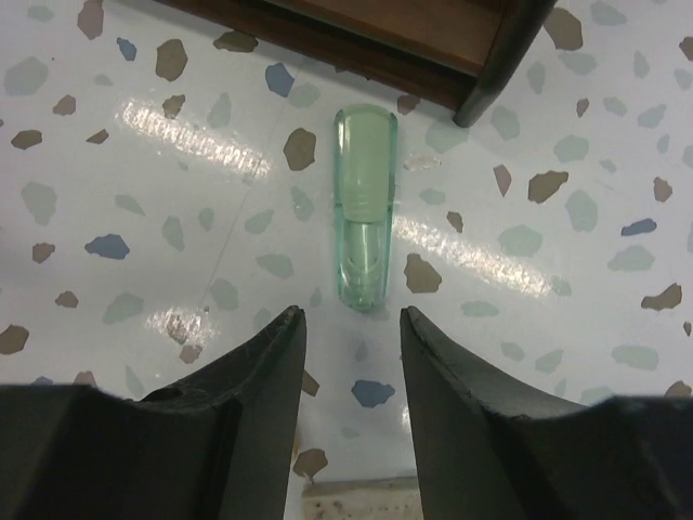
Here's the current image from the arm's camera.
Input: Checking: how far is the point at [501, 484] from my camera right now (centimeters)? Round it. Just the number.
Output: 6
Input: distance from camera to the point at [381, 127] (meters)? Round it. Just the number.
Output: 0.19
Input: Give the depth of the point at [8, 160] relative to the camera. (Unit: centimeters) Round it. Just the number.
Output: 19
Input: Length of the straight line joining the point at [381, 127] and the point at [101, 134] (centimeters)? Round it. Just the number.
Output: 13
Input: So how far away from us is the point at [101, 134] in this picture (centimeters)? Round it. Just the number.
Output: 19
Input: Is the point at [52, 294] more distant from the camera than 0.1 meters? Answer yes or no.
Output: yes
